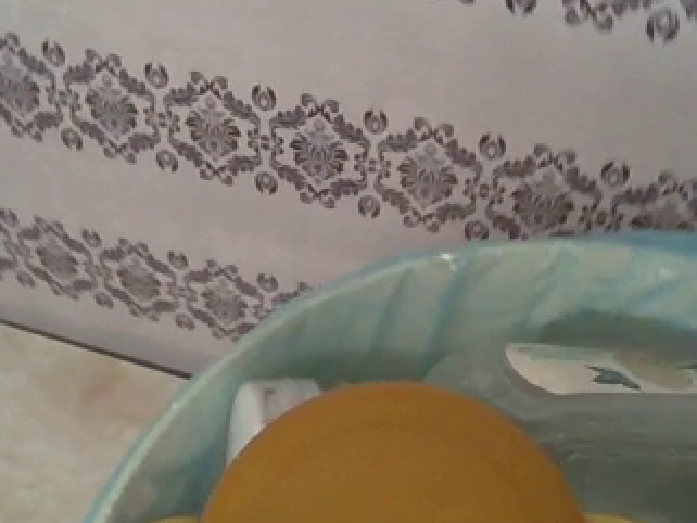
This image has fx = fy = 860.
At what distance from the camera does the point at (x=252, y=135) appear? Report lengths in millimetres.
about 455 millimetres
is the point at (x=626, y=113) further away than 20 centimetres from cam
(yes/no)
yes
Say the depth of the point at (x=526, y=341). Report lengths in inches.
about 11.1 inches
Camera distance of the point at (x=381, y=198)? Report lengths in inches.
about 18.0 inches
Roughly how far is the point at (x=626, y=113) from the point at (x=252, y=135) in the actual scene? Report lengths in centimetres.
about 19.1 centimetres
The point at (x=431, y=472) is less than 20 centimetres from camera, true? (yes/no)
yes
